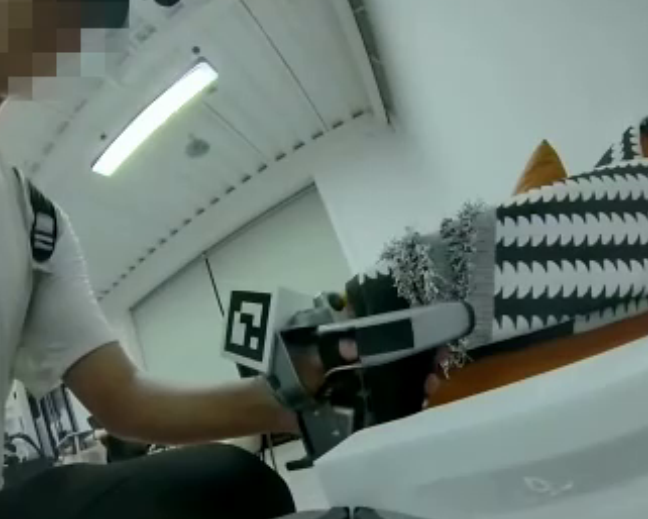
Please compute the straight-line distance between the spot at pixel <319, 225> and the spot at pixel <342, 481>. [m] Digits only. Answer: 3.47
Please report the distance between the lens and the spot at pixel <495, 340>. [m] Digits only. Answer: 0.31
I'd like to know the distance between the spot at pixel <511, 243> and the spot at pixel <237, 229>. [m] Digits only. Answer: 3.80
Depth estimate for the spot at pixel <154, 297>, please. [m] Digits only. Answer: 4.38
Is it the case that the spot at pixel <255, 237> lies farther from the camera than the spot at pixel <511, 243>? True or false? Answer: True
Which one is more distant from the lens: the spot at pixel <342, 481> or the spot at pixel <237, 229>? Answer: spot at pixel <237, 229>
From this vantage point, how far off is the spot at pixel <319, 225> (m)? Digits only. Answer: 3.53
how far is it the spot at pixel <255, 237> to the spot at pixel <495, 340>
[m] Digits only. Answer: 3.71
